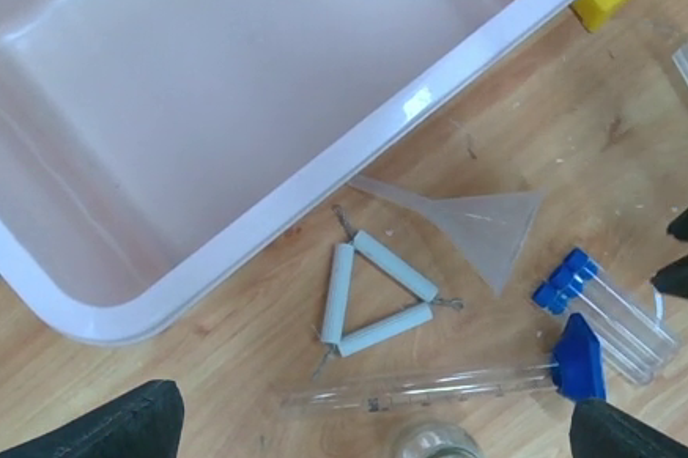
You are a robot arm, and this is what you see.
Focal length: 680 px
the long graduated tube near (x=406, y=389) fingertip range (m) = 0.229
